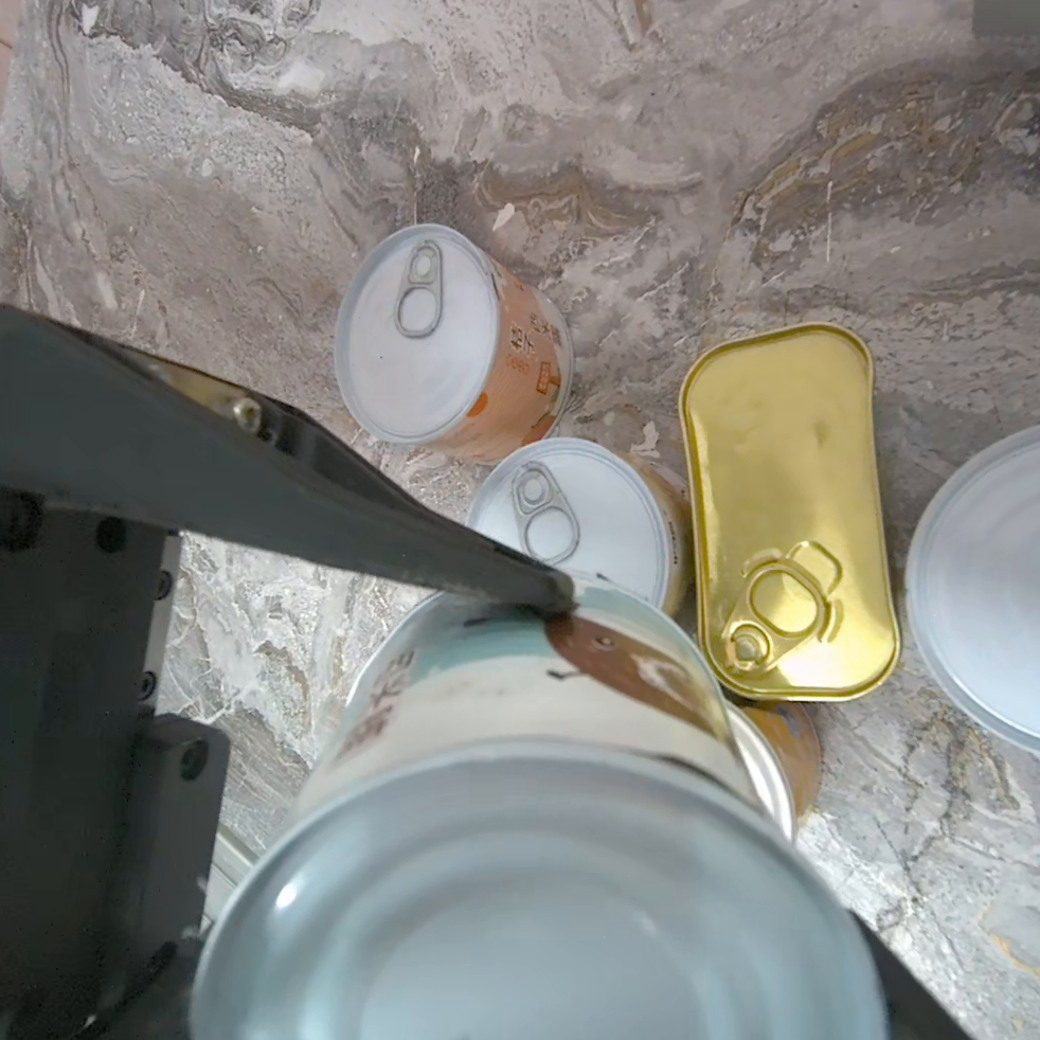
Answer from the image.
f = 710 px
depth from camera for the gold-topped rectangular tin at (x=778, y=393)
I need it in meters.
approximately 0.208 m
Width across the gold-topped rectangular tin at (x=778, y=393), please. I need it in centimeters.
approximately 5.2 cm
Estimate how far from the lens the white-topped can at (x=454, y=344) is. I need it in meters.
approximately 0.253 m
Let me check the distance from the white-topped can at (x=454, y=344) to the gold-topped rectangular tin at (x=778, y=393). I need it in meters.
approximately 0.112 m
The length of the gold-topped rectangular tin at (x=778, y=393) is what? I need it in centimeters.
approximately 10.1 cm
